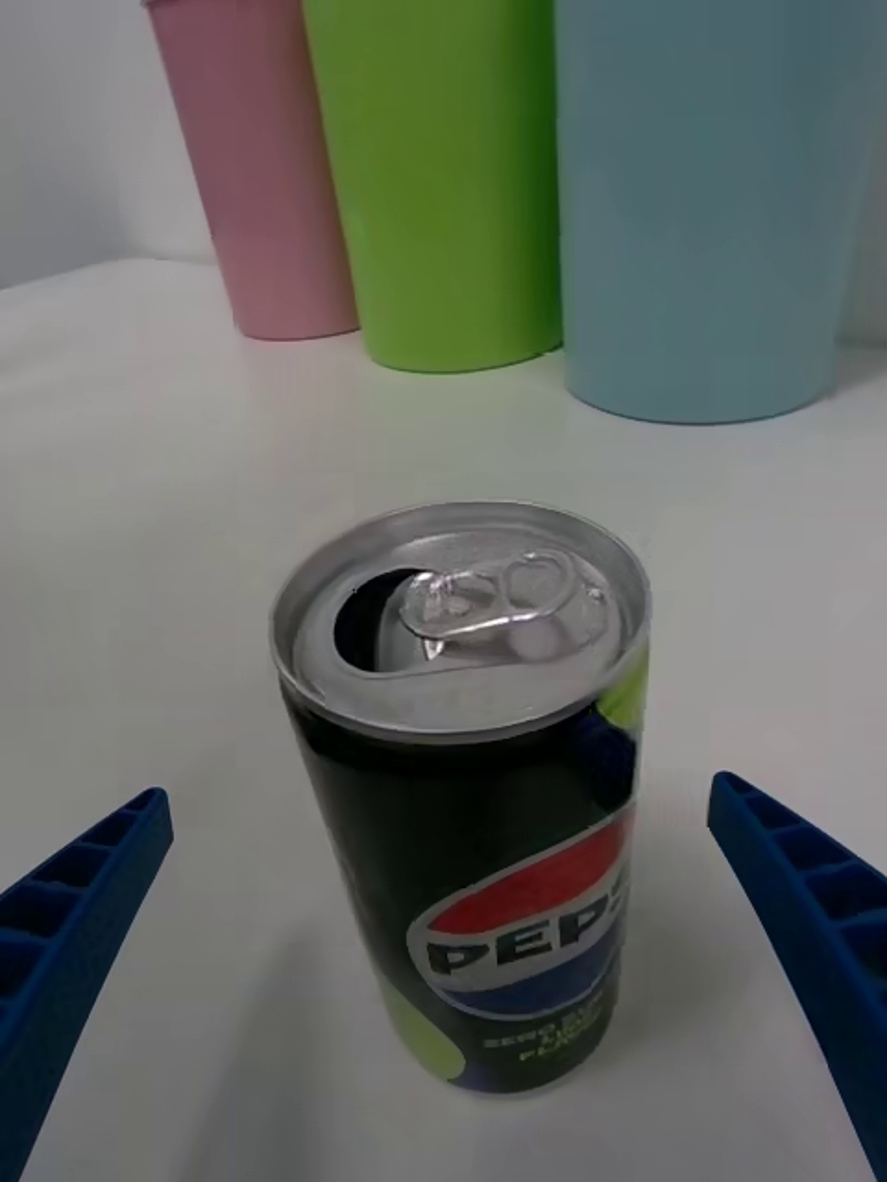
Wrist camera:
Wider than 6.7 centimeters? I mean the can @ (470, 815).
No.
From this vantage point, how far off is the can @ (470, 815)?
It's 8.7 centimeters away.
